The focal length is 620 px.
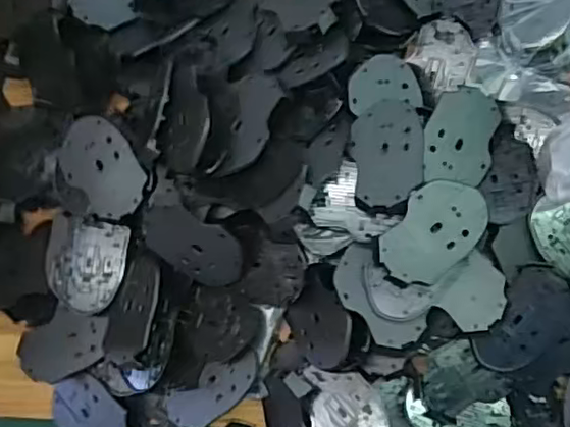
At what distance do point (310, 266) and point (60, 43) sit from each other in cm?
38.5

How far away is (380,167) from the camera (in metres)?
0.595

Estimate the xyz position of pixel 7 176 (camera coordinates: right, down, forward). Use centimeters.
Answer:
(-30.5, -3.9, 74.6)

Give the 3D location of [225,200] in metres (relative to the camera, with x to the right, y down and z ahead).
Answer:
(-0.057, -0.013, 0.639)

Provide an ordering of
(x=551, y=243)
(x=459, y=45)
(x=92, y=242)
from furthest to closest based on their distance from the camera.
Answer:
(x=92, y=242)
(x=459, y=45)
(x=551, y=243)

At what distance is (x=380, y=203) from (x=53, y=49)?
0.425 m

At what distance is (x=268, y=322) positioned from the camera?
0.649 metres

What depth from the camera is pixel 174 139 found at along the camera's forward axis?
2.115 feet

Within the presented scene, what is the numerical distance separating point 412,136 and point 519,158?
0.376 ft

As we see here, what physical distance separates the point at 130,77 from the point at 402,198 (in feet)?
1.160

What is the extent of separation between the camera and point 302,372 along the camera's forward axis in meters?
0.626

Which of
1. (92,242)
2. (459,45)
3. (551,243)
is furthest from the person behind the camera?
(92,242)

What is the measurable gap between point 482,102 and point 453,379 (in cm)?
28.0

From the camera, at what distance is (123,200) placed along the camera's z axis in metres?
0.688

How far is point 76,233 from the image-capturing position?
0.712 meters

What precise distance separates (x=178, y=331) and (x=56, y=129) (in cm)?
26.7

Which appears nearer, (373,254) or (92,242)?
(373,254)

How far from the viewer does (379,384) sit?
0.609 metres

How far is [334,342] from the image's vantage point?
0.591 m

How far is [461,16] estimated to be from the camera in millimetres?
641

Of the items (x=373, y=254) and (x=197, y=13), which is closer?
(x=373, y=254)

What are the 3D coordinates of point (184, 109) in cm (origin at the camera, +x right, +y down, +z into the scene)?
(-9.6, -10.1, 63.0)

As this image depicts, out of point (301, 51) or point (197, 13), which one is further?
point (197, 13)
